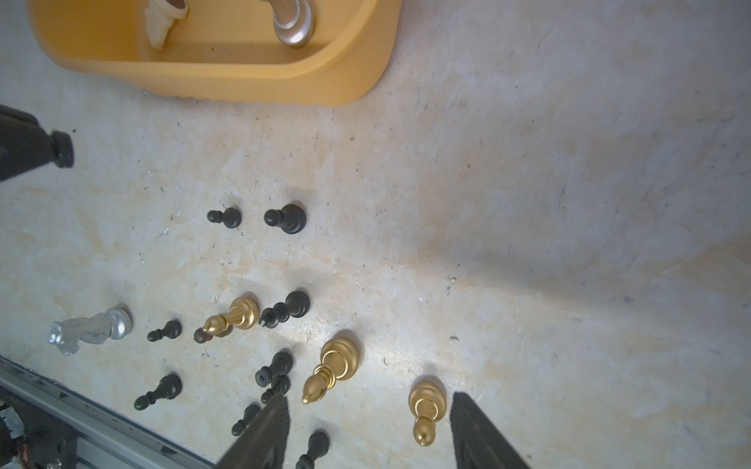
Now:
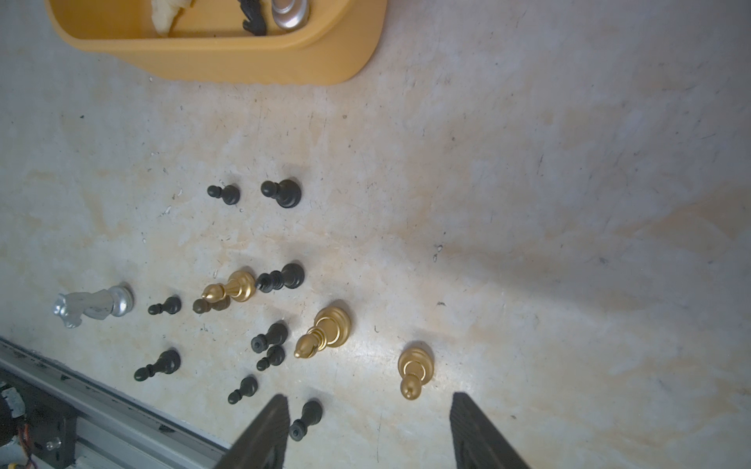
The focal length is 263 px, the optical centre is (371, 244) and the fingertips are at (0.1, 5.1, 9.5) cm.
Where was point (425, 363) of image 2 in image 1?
[437, 400]
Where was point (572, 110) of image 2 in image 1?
[598, 139]
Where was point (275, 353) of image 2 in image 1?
[280, 382]
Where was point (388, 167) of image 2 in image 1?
[398, 193]
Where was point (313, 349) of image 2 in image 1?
[322, 392]
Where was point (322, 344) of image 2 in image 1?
[330, 382]
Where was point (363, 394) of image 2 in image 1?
[371, 427]
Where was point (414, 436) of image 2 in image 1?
out of view
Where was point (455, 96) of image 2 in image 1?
[471, 120]
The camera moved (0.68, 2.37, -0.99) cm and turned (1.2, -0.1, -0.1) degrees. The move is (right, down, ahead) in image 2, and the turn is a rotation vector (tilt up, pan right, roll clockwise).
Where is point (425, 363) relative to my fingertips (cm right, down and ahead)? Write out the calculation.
Match in image 1: (437, 400)
Lens distortion: small
Corrected for the turn = (437, 400) rotated by (-1.2, 0.1, 0.1) degrees = (438, 408)
Shift in y = 408 − 363 = 45 px
Pixels from centre = 408 − 244 = 164 px
Depth = (focal length × move down − pixels from centre × move ahead) ÷ shift = (263 × 2.37 − 164 × (-0.99)) ÷ 45 = (623.31 − (-162.36)) ÷ 45 = 785.67 ÷ 45 = 17.5 cm
Right of the camera ≈ 3.6 cm
Down from the camera ≈ 7.3 cm
From the fingertips = (right, down, depth) − fingertips = (3.6, 7.3, 17.5) − (0.1, 5.1, 9.5) = (3.5, 2.2, 8.0) cm
Between the fingers? no
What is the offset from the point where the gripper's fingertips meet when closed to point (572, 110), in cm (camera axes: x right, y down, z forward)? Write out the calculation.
Match in image 1: (598, 139)
Lens distortion: small, but non-square pixels can throw off triangulation
Depth by eye ≈ 15.9 cm
Right of the camera ≈ 12.2 cm
Down from the camera ≈ -7.6 cm
From the fingertips = (right, down, depth) − fingertips = (12.2, -7.6, 15.9) − (0.1, 5.1, 9.5) = (12.1, -12.7, 6.4) cm
Between the fingers? no
